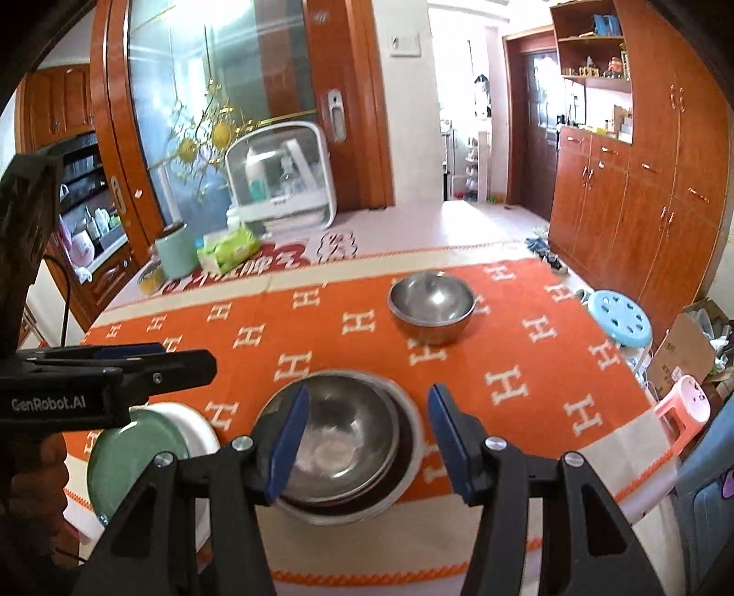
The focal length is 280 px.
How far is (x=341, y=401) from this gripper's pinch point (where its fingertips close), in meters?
0.132

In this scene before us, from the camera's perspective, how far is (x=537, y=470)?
64mm

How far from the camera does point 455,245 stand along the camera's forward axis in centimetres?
56.2

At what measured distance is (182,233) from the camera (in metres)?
0.577

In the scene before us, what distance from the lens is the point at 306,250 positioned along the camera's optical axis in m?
0.628

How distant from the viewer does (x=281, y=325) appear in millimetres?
424

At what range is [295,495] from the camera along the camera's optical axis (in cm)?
16.8

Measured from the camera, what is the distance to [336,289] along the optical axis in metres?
0.482

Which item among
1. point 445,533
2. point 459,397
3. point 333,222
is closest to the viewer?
point 445,533

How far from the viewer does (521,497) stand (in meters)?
0.052

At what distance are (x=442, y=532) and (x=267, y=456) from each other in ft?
0.671

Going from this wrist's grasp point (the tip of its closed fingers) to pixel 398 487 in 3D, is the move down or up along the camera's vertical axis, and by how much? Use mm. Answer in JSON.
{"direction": "down", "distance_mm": 91}

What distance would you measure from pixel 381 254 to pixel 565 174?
1.945 m

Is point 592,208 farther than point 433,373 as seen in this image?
Yes

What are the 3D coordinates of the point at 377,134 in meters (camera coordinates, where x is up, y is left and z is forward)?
(0.513, -0.026, 0.670)

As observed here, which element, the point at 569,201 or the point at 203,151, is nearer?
the point at 203,151

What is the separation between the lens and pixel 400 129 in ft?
2.182

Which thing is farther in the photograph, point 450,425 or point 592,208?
point 592,208

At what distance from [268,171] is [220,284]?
1.049 feet

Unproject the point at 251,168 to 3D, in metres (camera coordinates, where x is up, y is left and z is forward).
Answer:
(0.379, 0.301, 0.605)

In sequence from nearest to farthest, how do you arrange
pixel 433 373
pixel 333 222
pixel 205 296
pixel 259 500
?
pixel 259 500 → pixel 433 373 → pixel 205 296 → pixel 333 222

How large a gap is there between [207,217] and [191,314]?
0.492 m

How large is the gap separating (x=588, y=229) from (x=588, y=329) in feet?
5.690

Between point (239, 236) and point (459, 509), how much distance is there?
688 mm

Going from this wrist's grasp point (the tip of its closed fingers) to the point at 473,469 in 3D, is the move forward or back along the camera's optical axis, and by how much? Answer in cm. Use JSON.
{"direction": "back", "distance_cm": 6.1}

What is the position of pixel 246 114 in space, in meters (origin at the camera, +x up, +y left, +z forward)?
(0.592, 0.356, 0.608)

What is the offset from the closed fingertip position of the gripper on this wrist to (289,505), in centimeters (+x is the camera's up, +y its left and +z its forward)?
(-10.8, 6.1, 4.3)
